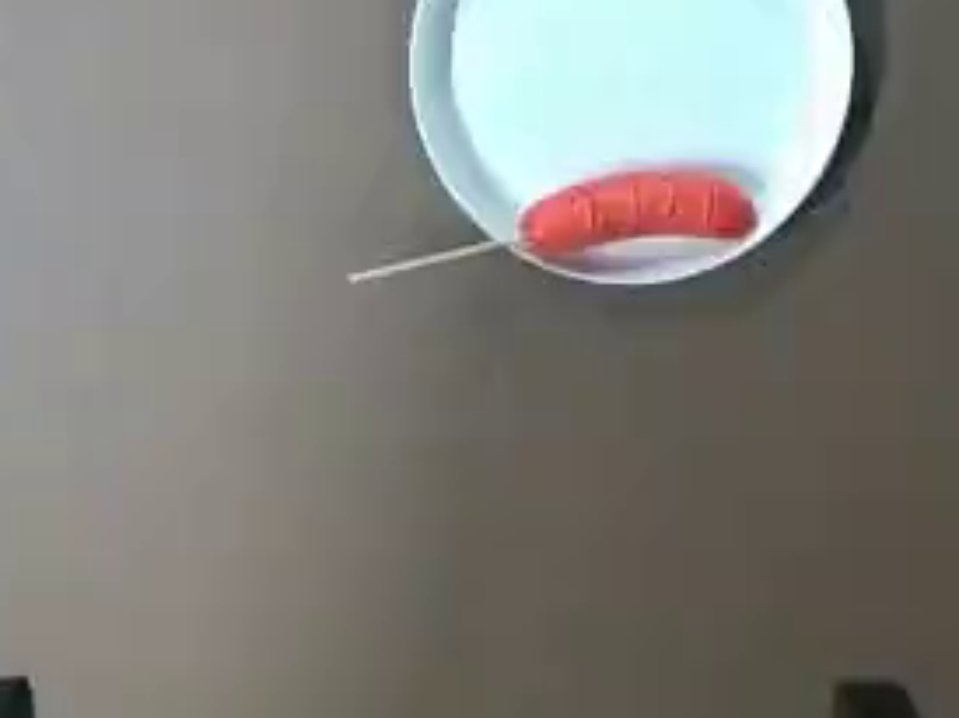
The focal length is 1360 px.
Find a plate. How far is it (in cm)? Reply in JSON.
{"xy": [635, 5], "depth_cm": 57.0}
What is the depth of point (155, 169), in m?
0.60
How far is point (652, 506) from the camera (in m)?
0.61
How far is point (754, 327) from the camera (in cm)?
59.7
